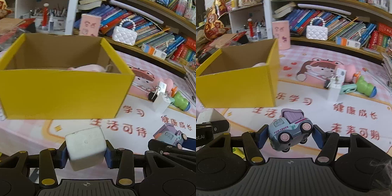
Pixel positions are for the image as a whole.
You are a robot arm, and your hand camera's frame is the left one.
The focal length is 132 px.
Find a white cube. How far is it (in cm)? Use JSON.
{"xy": [86, 151], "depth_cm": 11.9}
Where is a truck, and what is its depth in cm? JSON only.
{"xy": [170, 136], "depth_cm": 16.1}
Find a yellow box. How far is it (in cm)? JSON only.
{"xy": [60, 93], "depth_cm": 21.6}
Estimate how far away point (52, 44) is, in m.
0.34
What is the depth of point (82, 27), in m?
0.49
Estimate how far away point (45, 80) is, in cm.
19.0
